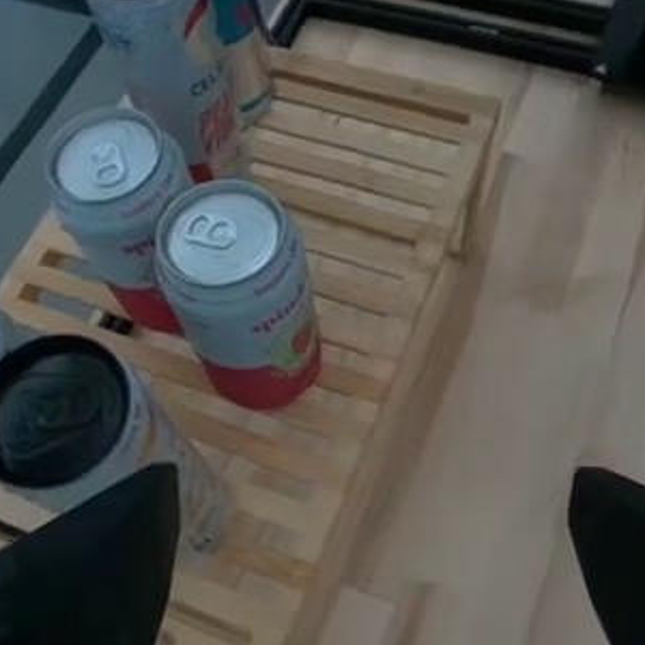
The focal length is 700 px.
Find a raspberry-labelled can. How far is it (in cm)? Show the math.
Position in the image: (115, 162)
Edges: (109, 291), (123, 110)
Apparent size = sqrt((123 - 109)^2 + (291 - 110)^2) = 182 px
Physical size ≈ 8.9 cm
Depth = focal length * physical size / apparent size = 700 * 8.9 / 182 = 34.2 cm
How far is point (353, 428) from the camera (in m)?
0.377
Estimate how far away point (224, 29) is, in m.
0.399
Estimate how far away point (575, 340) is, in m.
0.568
